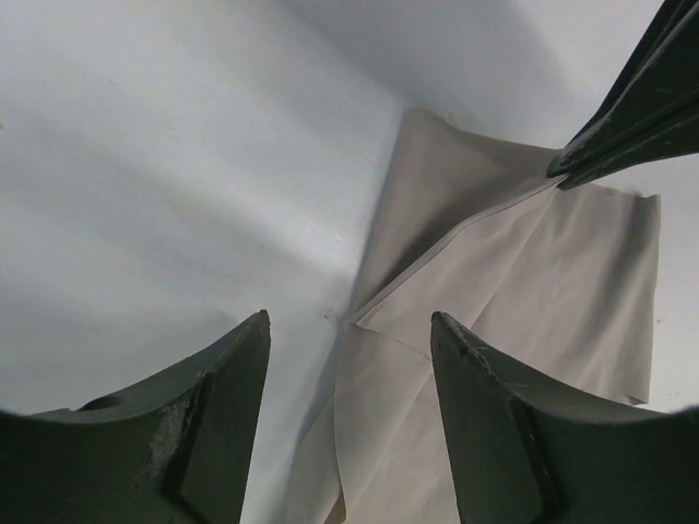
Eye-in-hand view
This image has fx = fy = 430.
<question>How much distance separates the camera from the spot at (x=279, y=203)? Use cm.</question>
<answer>16.9 centimeters</answer>
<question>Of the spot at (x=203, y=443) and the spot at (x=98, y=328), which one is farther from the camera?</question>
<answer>the spot at (x=98, y=328)</answer>
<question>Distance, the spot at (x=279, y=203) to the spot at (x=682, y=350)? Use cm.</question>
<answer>27.8 centimeters</answer>
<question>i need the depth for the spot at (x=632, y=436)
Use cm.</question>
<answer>4.3 centimeters</answer>
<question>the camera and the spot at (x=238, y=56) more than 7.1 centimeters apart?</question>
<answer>yes</answer>
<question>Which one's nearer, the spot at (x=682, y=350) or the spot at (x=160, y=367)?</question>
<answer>the spot at (x=160, y=367)</answer>
